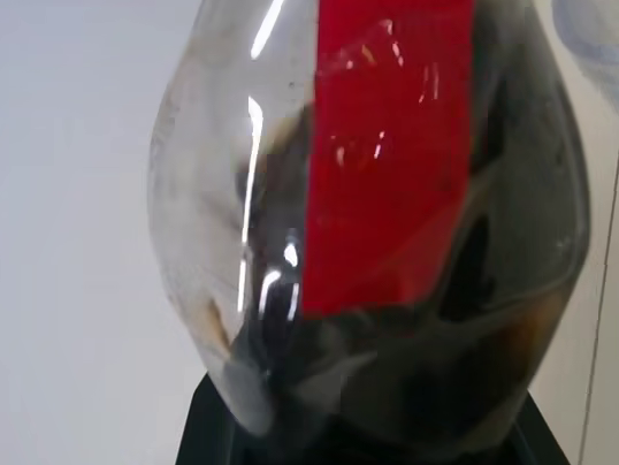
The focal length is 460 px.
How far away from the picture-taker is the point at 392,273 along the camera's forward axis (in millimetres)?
82

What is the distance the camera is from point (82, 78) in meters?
0.497

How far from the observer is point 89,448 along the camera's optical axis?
0.468 m

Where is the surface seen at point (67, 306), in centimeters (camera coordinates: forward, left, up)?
(48.5, 26.4, -8.1)

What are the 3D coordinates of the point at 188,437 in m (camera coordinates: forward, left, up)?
(0.066, 0.018, -0.031)

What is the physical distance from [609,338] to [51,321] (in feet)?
1.631

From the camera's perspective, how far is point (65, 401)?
1.538 ft

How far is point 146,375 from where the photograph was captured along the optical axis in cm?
50.2

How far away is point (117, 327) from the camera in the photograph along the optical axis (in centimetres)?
50.0

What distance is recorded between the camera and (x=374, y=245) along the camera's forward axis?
0.082m

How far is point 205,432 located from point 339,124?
0.183 ft

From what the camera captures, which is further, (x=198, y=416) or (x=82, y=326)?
(x=82, y=326)

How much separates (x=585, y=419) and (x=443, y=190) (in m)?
0.198

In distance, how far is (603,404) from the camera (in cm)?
21.2

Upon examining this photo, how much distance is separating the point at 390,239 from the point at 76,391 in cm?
50.2

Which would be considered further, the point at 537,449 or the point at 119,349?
the point at 119,349

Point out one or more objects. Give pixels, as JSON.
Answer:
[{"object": "red label", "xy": [391, 144]}]

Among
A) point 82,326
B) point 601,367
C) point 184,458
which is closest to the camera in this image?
point 184,458
